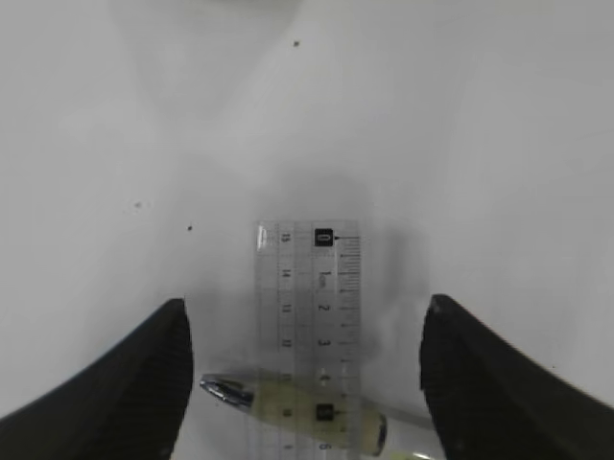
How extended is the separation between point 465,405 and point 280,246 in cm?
7.1

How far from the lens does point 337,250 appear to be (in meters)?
0.145

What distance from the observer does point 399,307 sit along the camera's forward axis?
0.146 metres

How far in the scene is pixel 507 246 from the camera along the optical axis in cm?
14.6

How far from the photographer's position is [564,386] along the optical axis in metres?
0.078

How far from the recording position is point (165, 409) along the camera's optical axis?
98 millimetres

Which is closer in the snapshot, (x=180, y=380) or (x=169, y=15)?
(x=180, y=380)

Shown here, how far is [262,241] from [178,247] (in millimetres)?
26

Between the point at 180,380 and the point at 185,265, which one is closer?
the point at 180,380

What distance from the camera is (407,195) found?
14.5cm

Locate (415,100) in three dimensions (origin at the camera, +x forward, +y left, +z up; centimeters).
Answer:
(14.4, -3.3, 3.4)

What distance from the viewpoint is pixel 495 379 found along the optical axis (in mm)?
80

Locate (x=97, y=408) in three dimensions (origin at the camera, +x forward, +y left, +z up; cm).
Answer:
(7.2, 3.2, -3.0)

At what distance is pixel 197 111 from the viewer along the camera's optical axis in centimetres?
14.3

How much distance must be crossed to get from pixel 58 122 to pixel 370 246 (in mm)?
102

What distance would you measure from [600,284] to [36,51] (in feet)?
0.608

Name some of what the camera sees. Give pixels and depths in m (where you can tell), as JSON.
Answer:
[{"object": "white worktop", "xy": [460, 144], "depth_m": 0.145}, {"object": "clear plastic ruler", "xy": [309, 327]}, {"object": "pale-barrelled pen", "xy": [297, 412], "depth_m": 0.138}]
